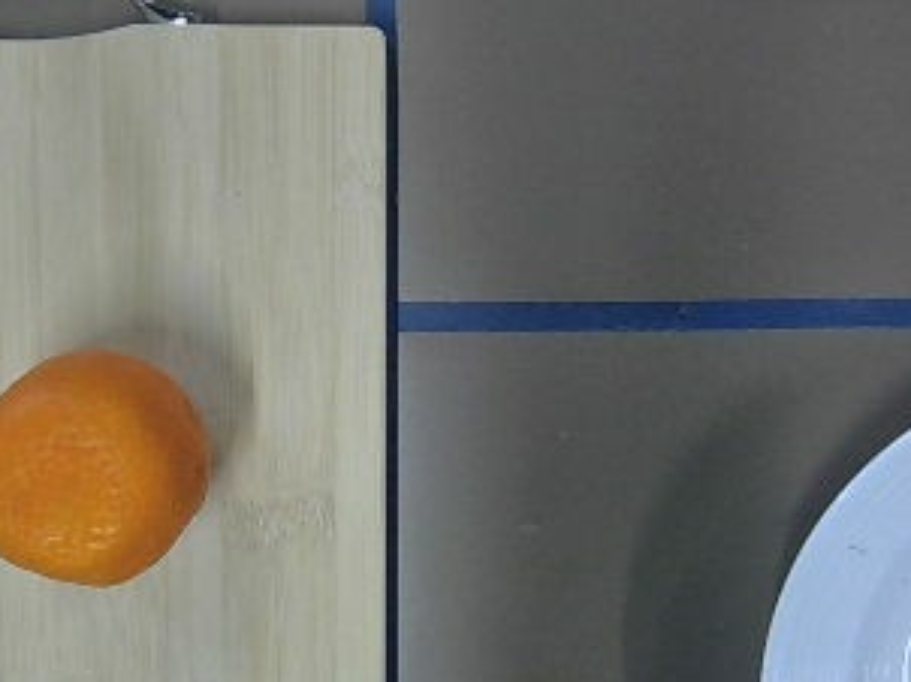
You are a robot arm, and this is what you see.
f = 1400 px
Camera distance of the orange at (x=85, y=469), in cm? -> 40.9 cm
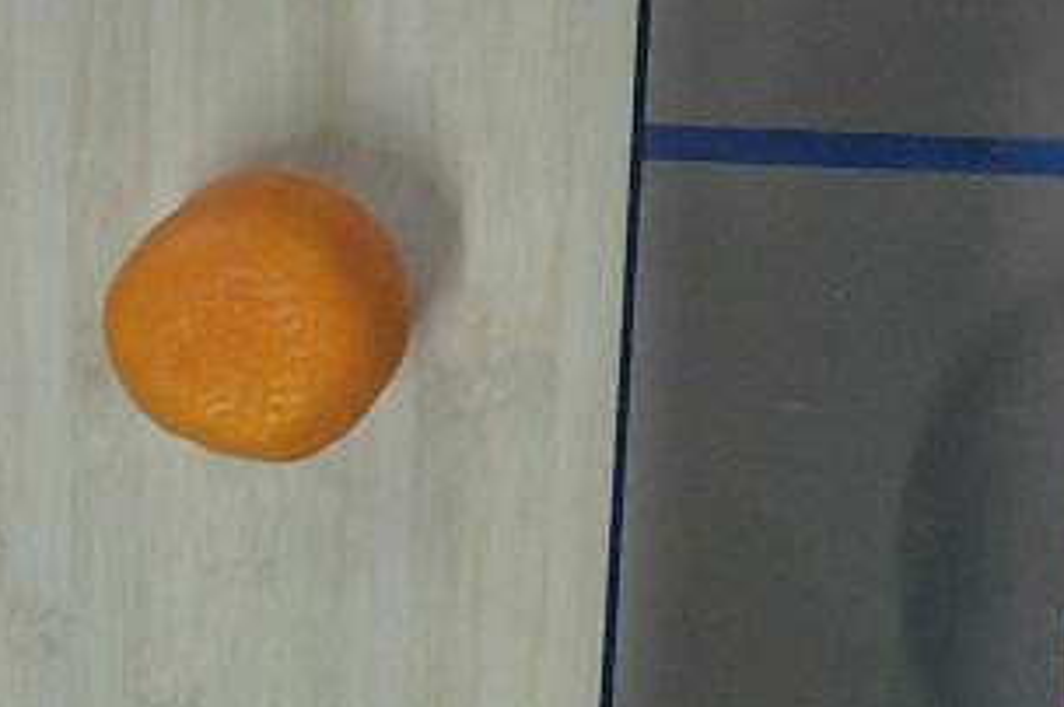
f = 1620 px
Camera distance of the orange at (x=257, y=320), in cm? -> 38.1 cm
